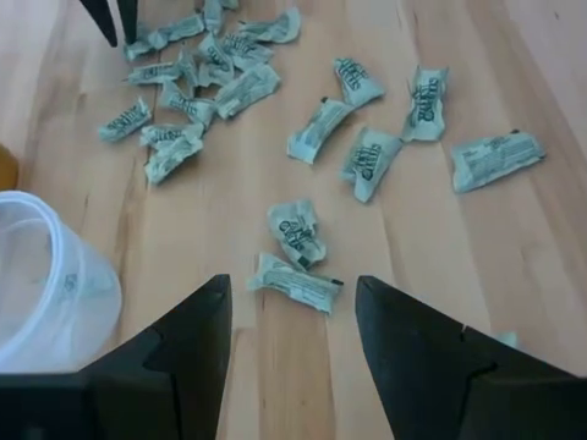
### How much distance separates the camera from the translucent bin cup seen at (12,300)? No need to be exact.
The camera is 31 cm from the translucent bin cup seen at (12,300).

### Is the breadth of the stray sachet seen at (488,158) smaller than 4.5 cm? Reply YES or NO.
YES

